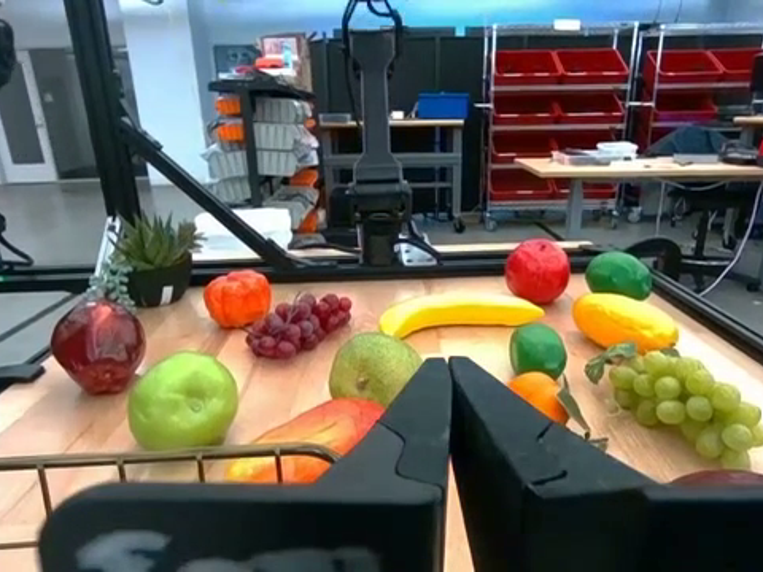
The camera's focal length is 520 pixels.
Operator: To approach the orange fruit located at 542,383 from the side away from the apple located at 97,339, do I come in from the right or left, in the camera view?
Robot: right
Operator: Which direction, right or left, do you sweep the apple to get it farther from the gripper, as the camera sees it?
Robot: left
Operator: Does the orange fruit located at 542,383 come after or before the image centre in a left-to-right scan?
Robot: after
